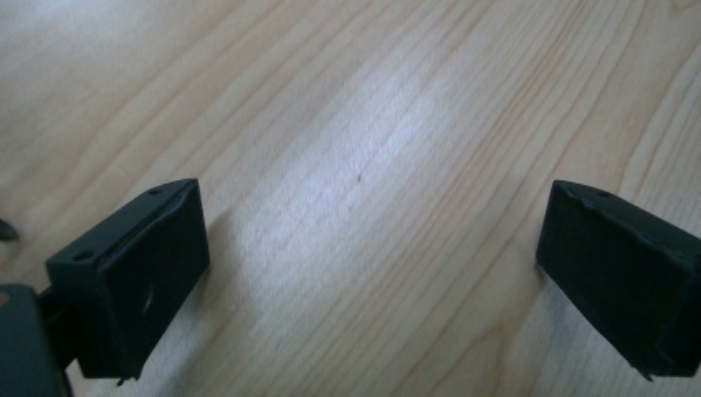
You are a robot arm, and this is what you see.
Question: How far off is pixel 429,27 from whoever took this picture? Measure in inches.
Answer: 5.1 inches

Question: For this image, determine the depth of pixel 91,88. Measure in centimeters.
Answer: 11.8 centimeters

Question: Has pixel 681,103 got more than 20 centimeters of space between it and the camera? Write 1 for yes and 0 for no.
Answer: 0

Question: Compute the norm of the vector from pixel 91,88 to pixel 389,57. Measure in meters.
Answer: 0.100 meters

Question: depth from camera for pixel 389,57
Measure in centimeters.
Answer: 12.5 centimeters

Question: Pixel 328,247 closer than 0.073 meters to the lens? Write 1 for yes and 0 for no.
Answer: 0

